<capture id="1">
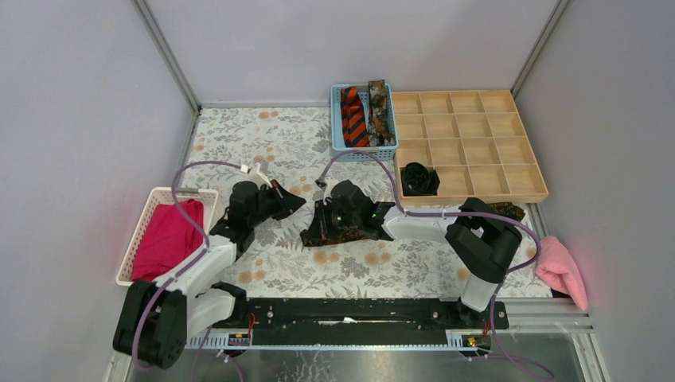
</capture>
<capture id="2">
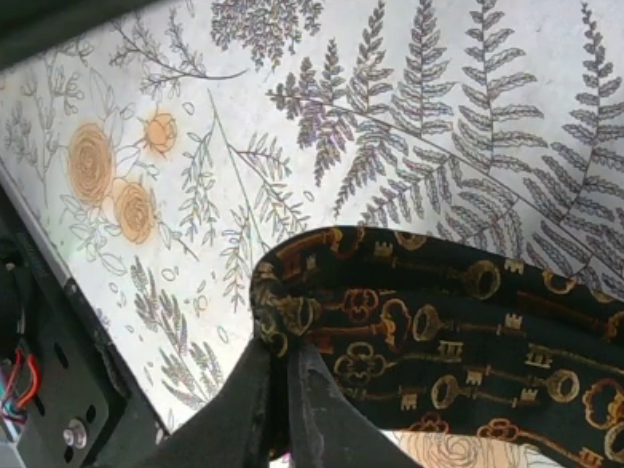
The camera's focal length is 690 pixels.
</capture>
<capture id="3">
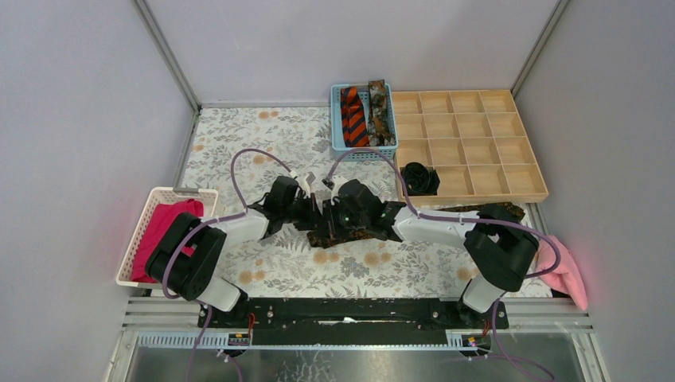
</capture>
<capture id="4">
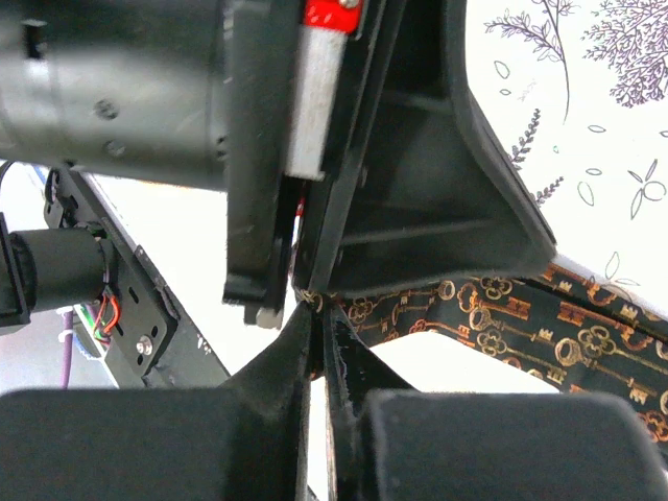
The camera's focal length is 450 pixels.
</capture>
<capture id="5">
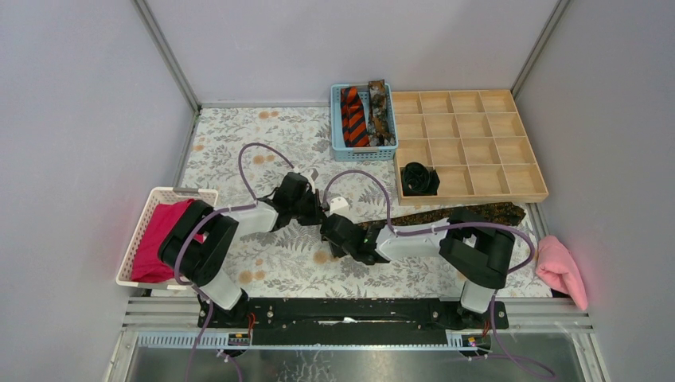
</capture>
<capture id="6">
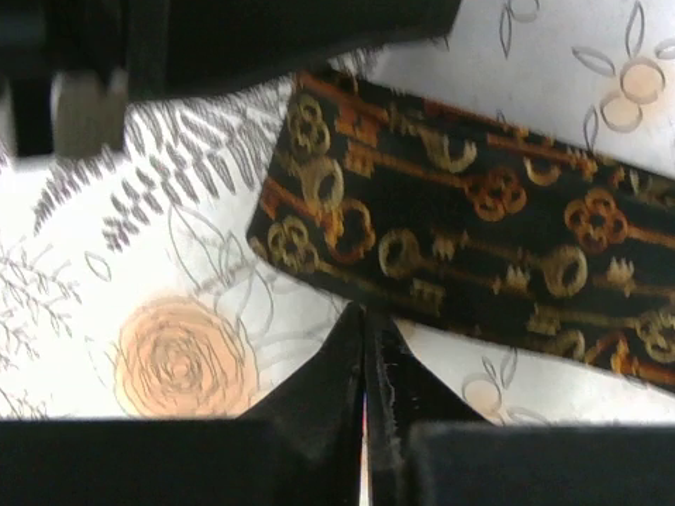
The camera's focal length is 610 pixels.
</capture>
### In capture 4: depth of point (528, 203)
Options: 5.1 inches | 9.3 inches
5.1 inches

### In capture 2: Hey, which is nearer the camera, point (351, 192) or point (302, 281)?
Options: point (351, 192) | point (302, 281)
point (302, 281)

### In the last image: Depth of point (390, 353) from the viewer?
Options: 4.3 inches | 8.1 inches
4.3 inches

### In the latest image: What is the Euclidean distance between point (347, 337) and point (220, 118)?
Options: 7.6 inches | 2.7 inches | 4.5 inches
2.7 inches

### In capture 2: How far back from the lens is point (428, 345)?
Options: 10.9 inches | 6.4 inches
6.4 inches

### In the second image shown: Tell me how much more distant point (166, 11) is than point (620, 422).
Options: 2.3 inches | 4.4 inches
4.4 inches

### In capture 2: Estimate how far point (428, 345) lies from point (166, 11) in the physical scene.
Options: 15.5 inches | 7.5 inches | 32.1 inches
7.5 inches

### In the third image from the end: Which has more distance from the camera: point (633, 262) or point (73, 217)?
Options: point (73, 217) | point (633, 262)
point (73, 217)

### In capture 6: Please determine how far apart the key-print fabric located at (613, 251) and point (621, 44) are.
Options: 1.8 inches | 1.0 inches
1.8 inches

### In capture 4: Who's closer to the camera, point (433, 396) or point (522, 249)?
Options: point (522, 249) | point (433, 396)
point (433, 396)

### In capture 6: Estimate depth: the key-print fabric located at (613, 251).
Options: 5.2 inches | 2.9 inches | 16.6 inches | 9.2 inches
5.2 inches

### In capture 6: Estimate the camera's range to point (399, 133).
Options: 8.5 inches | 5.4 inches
5.4 inches

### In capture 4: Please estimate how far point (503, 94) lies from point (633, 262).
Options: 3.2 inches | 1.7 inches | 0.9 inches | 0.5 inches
3.2 inches

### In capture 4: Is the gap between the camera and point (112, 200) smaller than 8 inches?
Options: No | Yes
No

